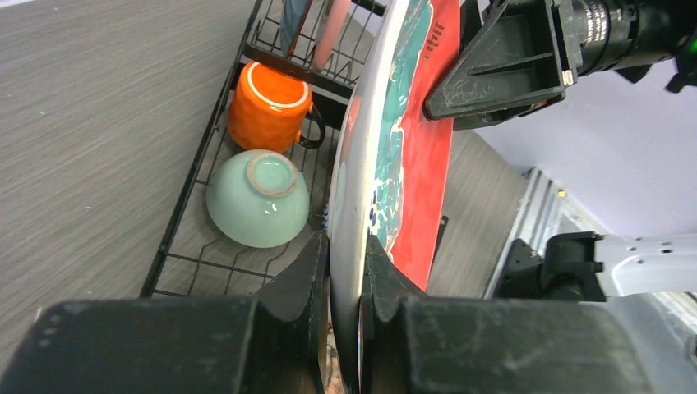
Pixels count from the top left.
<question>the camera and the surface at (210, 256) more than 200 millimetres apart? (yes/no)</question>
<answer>yes</answer>
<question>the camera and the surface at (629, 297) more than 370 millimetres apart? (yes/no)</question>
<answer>yes</answer>
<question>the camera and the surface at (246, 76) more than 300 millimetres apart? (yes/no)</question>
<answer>yes</answer>
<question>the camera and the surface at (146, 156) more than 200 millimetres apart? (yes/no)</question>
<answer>yes</answer>
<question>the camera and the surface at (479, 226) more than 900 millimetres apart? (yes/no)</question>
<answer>no</answer>
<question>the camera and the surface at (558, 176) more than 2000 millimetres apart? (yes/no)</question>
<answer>no</answer>
